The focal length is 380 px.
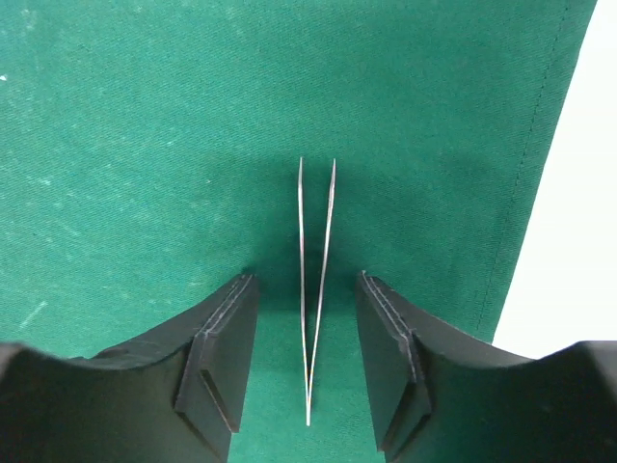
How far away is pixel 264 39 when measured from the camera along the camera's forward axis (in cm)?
11.9

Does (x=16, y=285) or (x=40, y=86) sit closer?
(x=40, y=86)

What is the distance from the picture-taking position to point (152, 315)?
0.16 meters

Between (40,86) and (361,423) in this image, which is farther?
(361,423)

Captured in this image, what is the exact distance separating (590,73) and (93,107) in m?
0.16

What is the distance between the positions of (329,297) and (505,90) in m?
0.10

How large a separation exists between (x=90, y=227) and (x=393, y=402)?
0.405 ft

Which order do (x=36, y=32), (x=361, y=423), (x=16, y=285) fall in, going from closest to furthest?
(x=36, y=32) < (x=16, y=285) < (x=361, y=423)

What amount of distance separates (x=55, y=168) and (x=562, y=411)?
0.16m

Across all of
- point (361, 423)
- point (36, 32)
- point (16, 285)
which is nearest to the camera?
point (36, 32)

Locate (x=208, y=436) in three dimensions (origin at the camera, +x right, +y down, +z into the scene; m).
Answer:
(-0.021, 0.045, 0.081)

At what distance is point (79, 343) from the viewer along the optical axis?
0.16 meters

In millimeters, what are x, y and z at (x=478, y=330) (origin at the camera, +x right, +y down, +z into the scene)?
(72, 42, 157)

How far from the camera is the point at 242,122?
129 mm

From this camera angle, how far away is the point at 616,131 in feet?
0.42

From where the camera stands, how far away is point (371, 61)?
121 mm

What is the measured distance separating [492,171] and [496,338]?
72mm

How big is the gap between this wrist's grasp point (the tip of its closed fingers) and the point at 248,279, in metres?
0.02

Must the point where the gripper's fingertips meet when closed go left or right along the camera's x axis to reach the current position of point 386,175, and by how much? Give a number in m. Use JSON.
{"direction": "right", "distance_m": 0.031}

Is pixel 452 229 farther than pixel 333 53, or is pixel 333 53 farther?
pixel 452 229

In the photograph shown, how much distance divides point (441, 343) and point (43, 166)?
0.467 ft

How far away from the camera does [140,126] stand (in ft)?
0.42

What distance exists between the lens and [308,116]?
12.8 centimetres

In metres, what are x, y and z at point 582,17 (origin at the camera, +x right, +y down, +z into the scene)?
(0.085, -0.065, 0.116)

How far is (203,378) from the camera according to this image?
78 millimetres

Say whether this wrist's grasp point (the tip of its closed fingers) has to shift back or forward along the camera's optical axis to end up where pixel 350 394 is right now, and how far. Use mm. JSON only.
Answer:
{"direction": "forward", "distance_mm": 20}

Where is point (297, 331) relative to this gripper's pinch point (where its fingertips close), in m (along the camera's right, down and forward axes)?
(-0.001, 0.023, 0.009)
